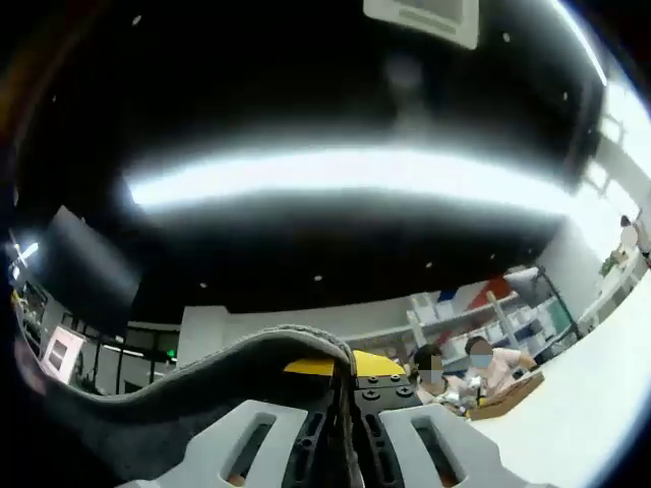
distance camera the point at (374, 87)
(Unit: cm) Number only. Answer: 135
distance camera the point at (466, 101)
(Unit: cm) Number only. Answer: 143
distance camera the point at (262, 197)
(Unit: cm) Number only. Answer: 188
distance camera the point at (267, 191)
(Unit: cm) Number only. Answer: 185
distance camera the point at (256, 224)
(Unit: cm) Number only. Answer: 206
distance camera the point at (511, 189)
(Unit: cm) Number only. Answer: 198
